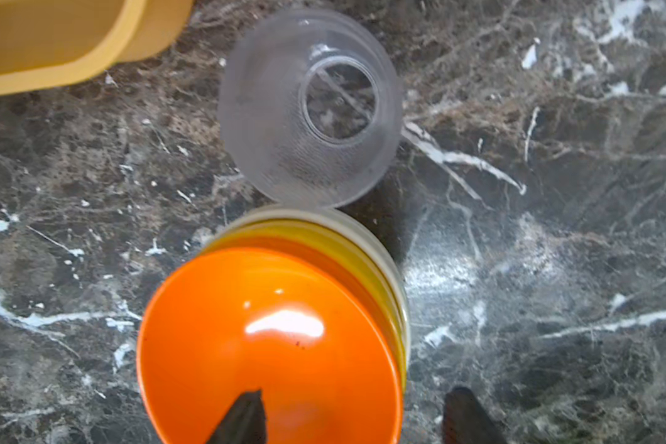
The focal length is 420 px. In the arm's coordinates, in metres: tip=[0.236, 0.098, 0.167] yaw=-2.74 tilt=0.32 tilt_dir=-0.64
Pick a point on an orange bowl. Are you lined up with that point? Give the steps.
Orange bowl: at (252, 320)
Going straight down, the gripper lands at: (394, 208)
Error right in the image ~ -0.057 m
Error up in the image ~ -0.028 m
Image right, in the arm's axes = (cos(yaw), sin(yaw)) = (cos(-2.74), sin(-2.74)) = (-0.920, -0.391)
Image up, in the arm's axes = (-sin(yaw), cos(yaw)) = (0.391, -0.920)
Move = error right * image right + error up * image up = -0.057 * (-0.920, -0.391) + (-0.028) * (0.391, -0.920) = (0.041, 0.048) m
New position = tip + move = (0.236, 0.098) + (0.041, 0.048) = (0.277, 0.146) m
Distance to move = sqrt(0.041**2 + 0.048**2) = 0.063 m
Lined up (within 0.02 m)? 0.063 >= 0.02, so no
